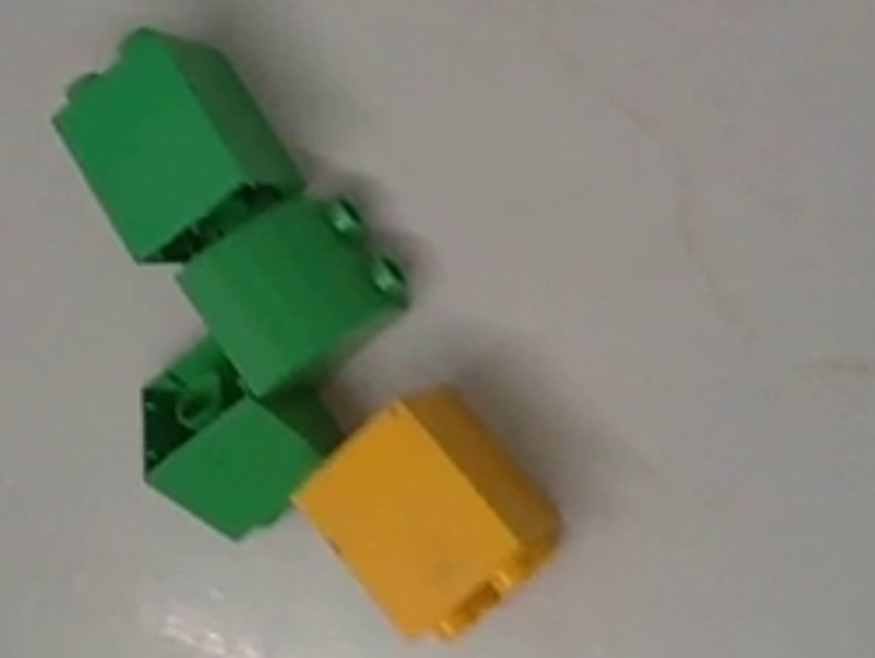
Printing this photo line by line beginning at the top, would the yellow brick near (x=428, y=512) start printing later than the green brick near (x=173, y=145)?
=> Yes.
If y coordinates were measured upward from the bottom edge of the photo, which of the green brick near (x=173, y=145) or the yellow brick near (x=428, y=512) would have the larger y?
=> The green brick.
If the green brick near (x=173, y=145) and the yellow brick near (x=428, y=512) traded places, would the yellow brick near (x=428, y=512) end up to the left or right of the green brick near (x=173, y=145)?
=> Left.
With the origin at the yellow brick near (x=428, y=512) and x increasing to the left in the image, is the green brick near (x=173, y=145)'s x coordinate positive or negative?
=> Positive.
